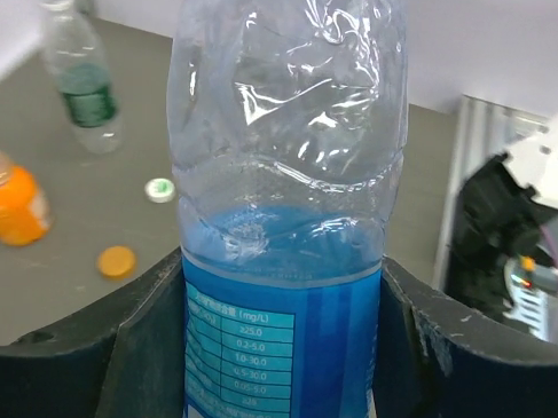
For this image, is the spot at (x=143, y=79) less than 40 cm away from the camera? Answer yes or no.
No
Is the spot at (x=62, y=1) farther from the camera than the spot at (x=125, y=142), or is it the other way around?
The spot at (x=125, y=142)
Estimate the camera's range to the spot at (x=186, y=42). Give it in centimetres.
9.6 cm
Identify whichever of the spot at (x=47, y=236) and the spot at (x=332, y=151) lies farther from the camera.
The spot at (x=47, y=236)
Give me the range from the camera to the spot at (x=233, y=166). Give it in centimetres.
9.4 cm
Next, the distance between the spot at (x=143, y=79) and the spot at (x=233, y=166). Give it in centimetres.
69.4 cm
